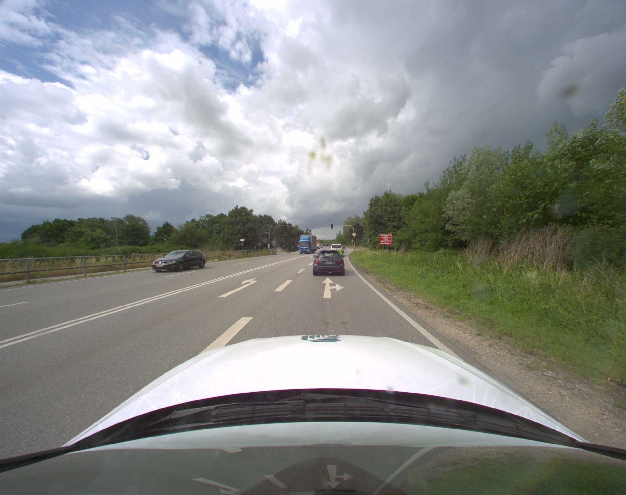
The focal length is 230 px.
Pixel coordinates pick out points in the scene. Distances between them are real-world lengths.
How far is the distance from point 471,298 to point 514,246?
5113mm

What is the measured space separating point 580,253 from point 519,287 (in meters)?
3.44

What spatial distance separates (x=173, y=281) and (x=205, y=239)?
36.6 meters

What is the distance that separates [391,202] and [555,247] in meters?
33.8

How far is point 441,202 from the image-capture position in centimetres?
1801

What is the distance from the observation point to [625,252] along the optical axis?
6656 millimetres

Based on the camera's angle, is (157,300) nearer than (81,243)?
Yes

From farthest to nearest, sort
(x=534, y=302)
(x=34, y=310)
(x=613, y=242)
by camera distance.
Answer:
1. (x=613, y=242)
2. (x=34, y=310)
3. (x=534, y=302)

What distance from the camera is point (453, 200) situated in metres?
14.8

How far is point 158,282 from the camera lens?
1081cm

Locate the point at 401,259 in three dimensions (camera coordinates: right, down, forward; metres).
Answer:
(5.82, 0.96, 16.32)

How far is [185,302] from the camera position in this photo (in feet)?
21.7

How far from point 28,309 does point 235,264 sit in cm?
1633

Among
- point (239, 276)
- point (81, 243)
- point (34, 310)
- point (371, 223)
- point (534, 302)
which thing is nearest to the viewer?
point (534, 302)

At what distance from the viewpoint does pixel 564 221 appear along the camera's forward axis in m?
9.02

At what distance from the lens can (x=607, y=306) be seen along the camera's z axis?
482 cm

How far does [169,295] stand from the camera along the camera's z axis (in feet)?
25.4

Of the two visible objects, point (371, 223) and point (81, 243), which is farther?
point (81, 243)

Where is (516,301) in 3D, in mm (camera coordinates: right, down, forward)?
(4736, 1306, 5569)

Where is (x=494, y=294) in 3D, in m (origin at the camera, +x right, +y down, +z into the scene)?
(4.74, 1.27, 6.28)

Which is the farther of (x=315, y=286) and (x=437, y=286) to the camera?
(x=315, y=286)

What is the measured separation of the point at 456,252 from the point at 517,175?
6.25 meters

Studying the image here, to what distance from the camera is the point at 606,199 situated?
7485 millimetres
